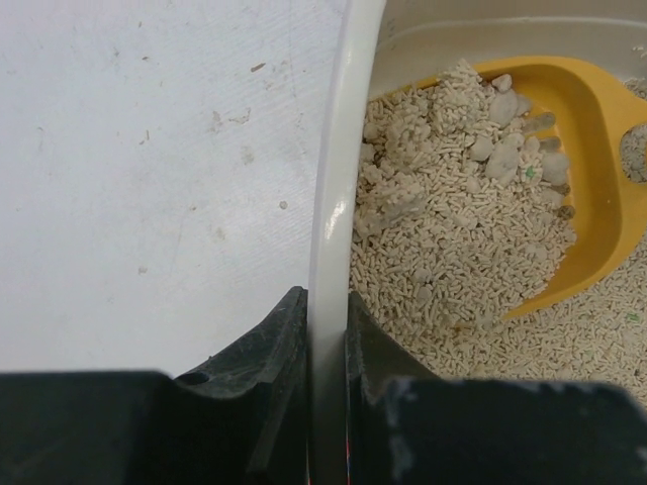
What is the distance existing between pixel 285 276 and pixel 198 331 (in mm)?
91

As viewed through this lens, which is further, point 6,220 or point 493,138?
point 6,220

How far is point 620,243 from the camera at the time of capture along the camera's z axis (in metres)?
0.181

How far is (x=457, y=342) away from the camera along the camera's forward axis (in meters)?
0.205

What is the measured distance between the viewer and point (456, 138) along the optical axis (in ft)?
0.601

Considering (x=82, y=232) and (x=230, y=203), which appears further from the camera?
(x=82, y=232)

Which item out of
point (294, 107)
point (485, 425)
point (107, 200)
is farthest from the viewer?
point (107, 200)

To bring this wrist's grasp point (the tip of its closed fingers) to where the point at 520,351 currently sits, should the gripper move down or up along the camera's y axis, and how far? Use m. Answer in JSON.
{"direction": "down", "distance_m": 0.037}

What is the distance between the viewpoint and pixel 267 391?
2.68 inches

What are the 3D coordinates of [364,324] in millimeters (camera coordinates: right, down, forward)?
(10, 20, 106)

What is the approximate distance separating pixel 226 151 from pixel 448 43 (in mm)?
216

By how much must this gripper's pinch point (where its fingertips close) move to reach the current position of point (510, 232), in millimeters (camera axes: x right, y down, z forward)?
(82, -23, 43)

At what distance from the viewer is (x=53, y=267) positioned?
1.304 feet

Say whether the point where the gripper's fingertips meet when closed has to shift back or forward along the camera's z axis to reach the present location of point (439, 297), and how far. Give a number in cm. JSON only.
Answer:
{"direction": "forward", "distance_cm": 4.2}

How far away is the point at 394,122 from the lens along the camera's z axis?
18.3 cm

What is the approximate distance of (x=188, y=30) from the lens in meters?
0.357

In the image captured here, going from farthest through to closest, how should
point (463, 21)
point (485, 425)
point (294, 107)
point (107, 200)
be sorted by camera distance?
1. point (107, 200)
2. point (294, 107)
3. point (463, 21)
4. point (485, 425)

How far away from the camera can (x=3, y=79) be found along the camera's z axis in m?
0.396

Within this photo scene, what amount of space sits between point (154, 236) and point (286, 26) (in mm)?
201

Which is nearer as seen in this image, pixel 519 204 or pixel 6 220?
pixel 519 204

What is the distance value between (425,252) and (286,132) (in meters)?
0.195

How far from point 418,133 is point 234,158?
0.208 m

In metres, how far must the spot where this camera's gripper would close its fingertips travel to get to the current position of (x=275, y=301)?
0.212

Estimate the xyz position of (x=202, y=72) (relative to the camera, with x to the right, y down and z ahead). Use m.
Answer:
(-0.097, -0.137, 0.357)

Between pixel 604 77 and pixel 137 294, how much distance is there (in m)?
0.361

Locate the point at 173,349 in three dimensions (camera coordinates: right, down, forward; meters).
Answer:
(-0.128, 0.091, 0.377)

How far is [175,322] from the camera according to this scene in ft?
1.230
